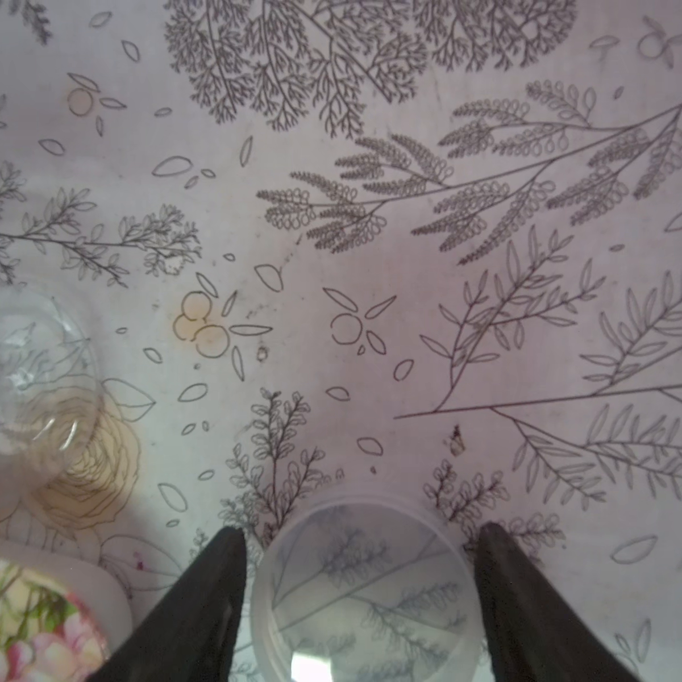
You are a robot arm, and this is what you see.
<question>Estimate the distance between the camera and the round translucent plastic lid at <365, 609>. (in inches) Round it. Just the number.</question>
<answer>4</answer>
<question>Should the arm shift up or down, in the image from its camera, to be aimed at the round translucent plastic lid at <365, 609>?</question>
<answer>down</answer>
